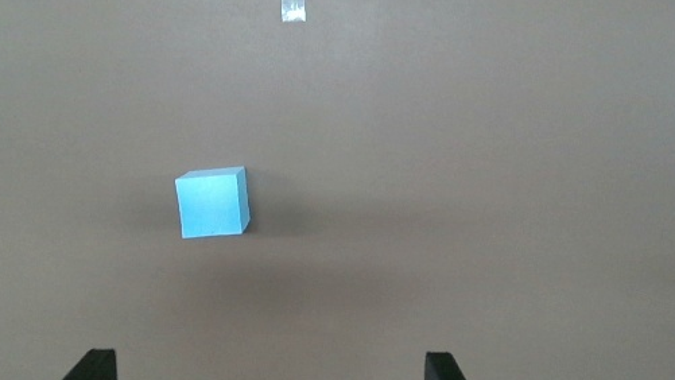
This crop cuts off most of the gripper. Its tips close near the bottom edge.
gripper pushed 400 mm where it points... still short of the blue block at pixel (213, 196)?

no

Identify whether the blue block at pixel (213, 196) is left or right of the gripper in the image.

left

